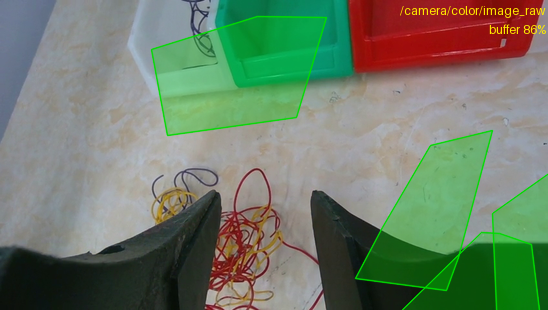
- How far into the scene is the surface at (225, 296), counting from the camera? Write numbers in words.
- Twenty-seven centimetres
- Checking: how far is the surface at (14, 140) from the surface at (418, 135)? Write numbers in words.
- Sixty-eight centimetres
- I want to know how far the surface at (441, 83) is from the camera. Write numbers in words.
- Twenty-four centimetres
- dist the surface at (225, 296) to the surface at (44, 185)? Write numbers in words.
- Thirty-eight centimetres
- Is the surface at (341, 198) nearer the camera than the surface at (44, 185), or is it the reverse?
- The surface at (341, 198)
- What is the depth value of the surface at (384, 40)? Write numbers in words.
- Twenty-two centimetres
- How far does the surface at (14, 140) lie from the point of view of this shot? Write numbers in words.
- Fifty-two centimetres
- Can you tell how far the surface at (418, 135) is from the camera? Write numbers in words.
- Twenty-four centimetres
